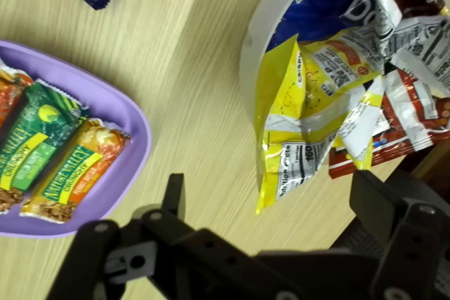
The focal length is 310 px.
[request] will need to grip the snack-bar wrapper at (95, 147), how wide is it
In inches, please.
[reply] approx. 1.5 inches
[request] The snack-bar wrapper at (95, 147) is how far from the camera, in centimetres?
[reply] approx. 28.2 centimetres
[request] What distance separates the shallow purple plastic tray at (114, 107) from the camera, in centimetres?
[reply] approx. 29.1 centimetres
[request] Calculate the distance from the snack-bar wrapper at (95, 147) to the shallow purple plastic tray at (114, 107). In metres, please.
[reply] approx. 0.041 metres
